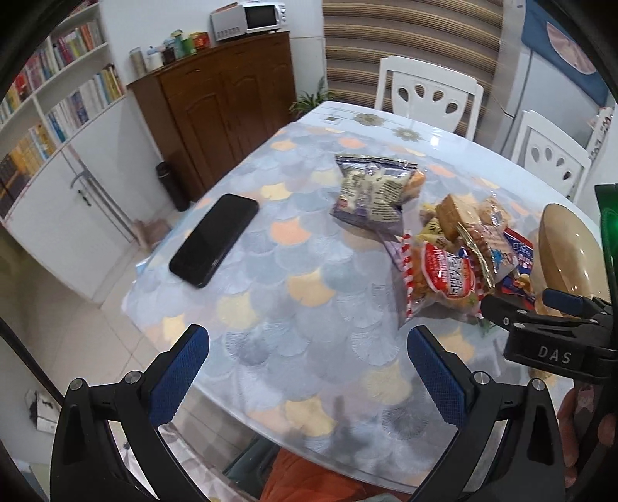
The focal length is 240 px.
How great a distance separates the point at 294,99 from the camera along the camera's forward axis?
160.8 cm

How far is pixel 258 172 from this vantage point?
1.334 feet

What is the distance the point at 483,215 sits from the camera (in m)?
0.298

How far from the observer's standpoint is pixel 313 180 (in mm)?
382

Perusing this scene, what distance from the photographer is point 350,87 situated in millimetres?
1489

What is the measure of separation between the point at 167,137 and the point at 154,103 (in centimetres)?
22.5

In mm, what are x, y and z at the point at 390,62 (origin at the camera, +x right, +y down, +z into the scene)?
(279, -643, 541)

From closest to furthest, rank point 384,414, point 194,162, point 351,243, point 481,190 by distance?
point 384,414, point 351,243, point 481,190, point 194,162

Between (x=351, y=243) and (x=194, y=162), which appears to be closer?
(x=351, y=243)

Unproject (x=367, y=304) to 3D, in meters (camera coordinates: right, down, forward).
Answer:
(0.071, 0.053, 0.261)

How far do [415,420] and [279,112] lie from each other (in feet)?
6.180

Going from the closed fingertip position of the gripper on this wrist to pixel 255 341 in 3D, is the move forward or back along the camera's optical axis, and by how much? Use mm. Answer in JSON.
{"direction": "forward", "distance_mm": 114}

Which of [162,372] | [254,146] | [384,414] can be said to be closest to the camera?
[162,372]

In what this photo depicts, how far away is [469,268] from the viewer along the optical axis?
21.7 cm

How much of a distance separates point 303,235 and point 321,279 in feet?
0.233

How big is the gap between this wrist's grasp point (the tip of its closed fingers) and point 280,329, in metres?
0.131

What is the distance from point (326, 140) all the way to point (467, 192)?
301 millimetres

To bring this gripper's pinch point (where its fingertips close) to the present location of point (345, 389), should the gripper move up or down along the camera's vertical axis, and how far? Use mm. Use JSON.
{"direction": "down", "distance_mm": 97}

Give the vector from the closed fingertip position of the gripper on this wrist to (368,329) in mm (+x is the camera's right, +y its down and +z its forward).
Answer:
(69, 43, 114)

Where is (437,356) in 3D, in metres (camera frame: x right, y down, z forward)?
(0.052, 0.039, 0.077)

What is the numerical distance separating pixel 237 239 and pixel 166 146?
1.189 metres

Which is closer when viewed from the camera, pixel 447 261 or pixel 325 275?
pixel 447 261

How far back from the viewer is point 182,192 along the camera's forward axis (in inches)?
54.05

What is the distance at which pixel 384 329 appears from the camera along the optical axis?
24.3cm

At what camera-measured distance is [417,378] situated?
0.685ft

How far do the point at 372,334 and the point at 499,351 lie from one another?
178 millimetres

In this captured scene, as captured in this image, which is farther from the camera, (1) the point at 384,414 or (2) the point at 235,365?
(2) the point at 235,365
